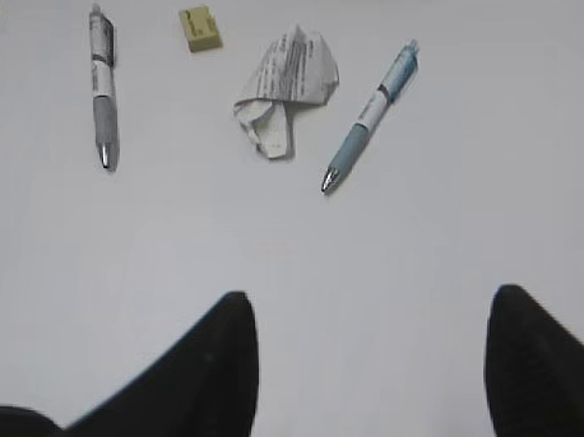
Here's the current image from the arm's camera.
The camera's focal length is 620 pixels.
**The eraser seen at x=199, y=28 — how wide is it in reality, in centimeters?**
2.2 cm

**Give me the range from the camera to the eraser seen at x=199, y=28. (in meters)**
0.444 m

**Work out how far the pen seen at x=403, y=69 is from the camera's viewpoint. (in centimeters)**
43.8 cm

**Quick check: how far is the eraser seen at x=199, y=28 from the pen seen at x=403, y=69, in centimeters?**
14.7 cm

